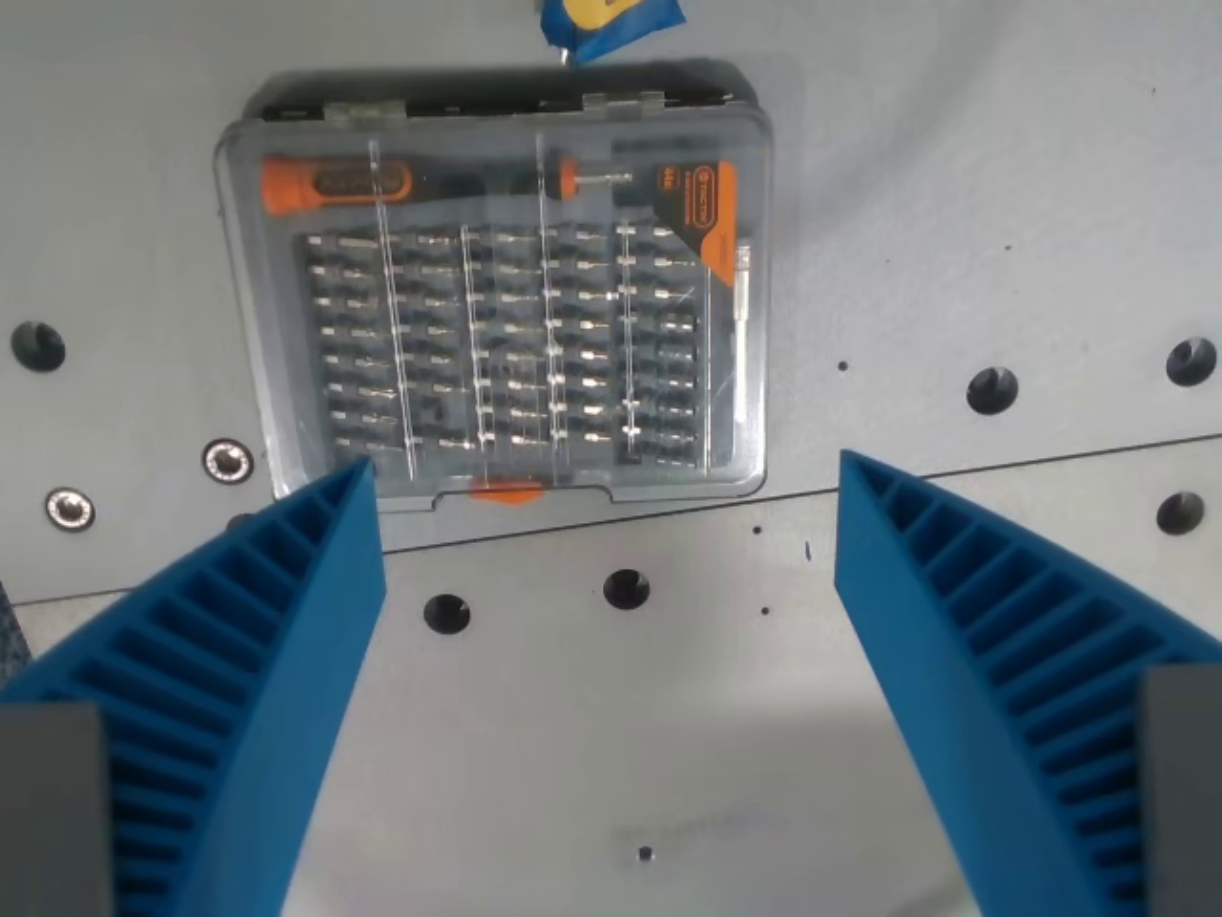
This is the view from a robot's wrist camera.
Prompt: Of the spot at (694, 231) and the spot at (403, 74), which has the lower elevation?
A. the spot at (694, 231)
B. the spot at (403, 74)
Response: B.

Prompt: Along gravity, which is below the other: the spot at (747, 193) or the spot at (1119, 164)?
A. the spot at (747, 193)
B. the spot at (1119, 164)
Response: B.

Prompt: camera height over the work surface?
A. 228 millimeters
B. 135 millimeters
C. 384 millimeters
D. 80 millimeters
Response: C.

